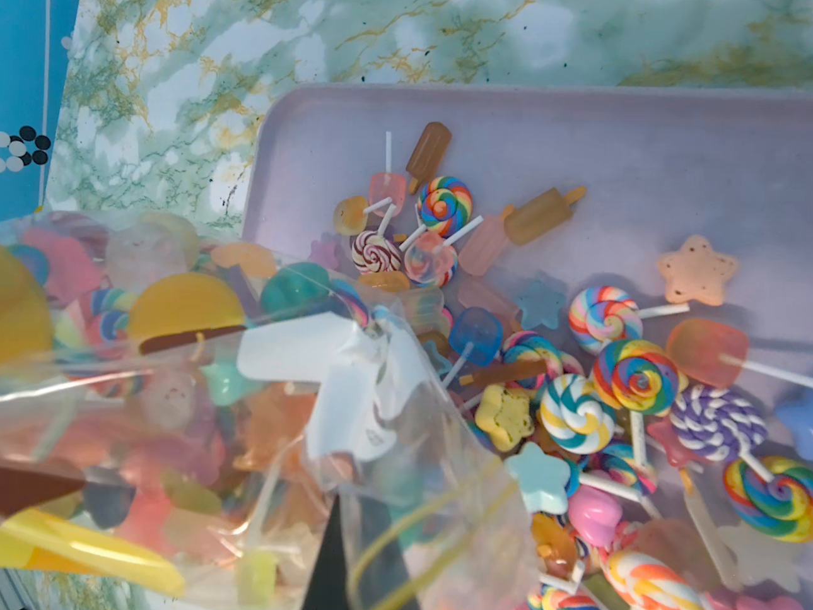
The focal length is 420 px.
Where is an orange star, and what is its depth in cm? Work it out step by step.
Pixel: (697, 270)
Edges: (695, 299), (700, 236)
Size in the image = sqrt((700 - 695)^2 + (299 - 236)^2) = 63 px
Real size: about 2.1 cm
Distance from the camera = focal length * real size / size in the image = 420 * 2.1 / 63 = 14.0 cm
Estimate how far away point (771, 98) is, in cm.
15.0
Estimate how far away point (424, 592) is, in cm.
7.8
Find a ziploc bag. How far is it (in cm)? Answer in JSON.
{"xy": [50, 436], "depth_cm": 8.7}
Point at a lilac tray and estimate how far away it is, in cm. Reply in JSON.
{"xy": [795, 178], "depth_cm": 14.8}
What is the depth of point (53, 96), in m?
0.539
